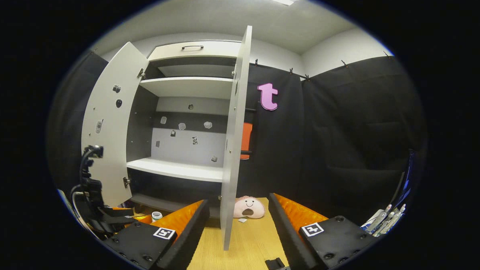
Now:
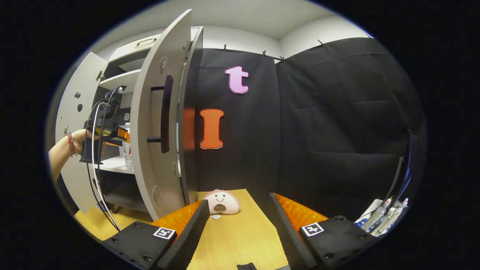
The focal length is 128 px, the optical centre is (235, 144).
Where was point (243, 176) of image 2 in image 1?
[266, 185]
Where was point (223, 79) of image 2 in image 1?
[255, 95]
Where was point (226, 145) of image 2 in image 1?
[255, 156]
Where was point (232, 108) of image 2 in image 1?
[262, 124]
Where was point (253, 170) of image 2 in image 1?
[276, 180]
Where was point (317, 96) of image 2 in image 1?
[337, 117]
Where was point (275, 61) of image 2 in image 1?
[301, 79]
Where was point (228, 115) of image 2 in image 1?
[258, 130]
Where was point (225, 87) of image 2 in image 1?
[257, 103]
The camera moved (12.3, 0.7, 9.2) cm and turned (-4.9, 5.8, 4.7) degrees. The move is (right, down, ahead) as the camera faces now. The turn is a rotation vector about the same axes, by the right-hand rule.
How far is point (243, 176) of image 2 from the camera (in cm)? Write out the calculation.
Match in image 1: (266, 185)
Lens distortion: too large to triangulate
Estimated depth: about 94.4 cm
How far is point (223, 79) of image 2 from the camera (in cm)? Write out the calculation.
Match in image 1: (255, 95)
Lens distortion: too large to triangulate
Estimated depth: about 84.9 cm
